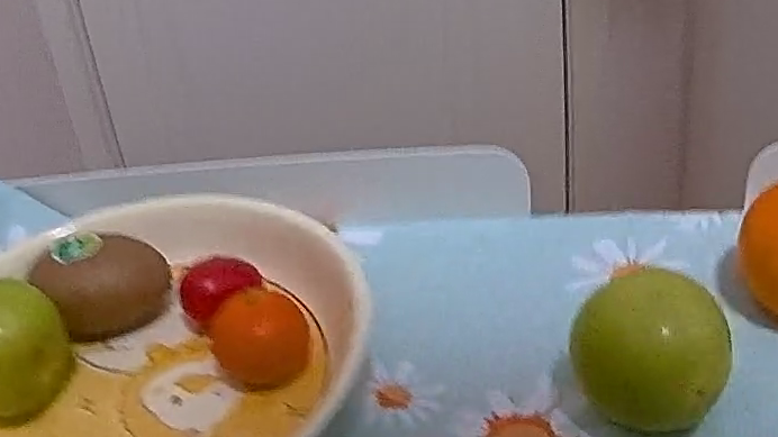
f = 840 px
Q: Suppose an object were set at the exact midpoint of the green apple at x=652, y=338 and the kiwi at x=109, y=282. Would it show up left of the green apple at x=652, y=338 in the image?
A: yes
Q: Sweeping a sheet leftward across the whole view, which ends up covered last: the red tomato at x=208, y=282 or the green apple at x=652, y=338?
A: the red tomato
Q: If you push the kiwi at x=109, y=282 toward the centre of the photo, on which side of it are you, left or right?
A: left
Q: Moving the red tomato at x=208, y=282 the least distance sideways to touch a side border, which border, right or left, would it touch?
A: left
